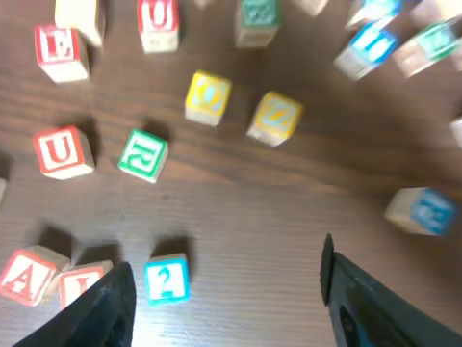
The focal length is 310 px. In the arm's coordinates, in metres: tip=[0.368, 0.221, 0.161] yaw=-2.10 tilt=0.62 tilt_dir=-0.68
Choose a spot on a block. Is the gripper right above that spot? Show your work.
Block: at (144, 153)
Where the gripper would land: (200, 252)
Gap right in the picture ≈ -0.044 m
Gap up in the picture ≈ 0.073 m
Picture right, in the arm's axes = (cos(yaw), sin(yaw)) = (cos(-2.10), sin(-2.10)) = (-0.505, -0.863)
Picture up, in the arm's axes = (-sin(yaw), cos(yaw)) = (0.863, -0.505)
Move = gap right * picture right + gap up * picture up = -0.044 * (-0.505, -0.863) + 0.073 * (0.863, -0.505) = (0.085, 0.001) m
New position = tip + move = (0.368, 0.221) + (0.085, 0.001) = (0.453, 0.222) m
Distance to move = sqrt(0.085^2 + 0.001^2) = 0.085 m
Lined up (within 0.02 m)? 0.085 >= 0.02, so no
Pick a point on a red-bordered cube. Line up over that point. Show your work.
Red-bordered cube: at (158, 23)
Where the gripper would land: (200, 252)
Gap right in the picture ≈ -0.039 m
Gap up in the picture ≈ 0.178 m
Picture right, in the arm's axes = (cos(yaw), sin(yaw)) = (cos(-2.10), sin(-2.10)) = (-0.505, -0.863)
Picture up, in the arm's axes = (-sin(yaw), cos(yaw)) = (0.863, -0.505)
Move = gap right * picture right + gap up * picture up = -0.039 * (-0.505, -0.863) + 0.178 * (0.863, -0.505) = (0.173, -0.056) m
New position = tip + move = (0.368, 0.221) + (0.173, -0.056) = (0.541, 0.165) m
Distance to move = sqrt(0.173^2 + (-0.056)^2) = 0.182 m
Lined up already (within 0.02 m)? 0.182 >= 0.02, so no
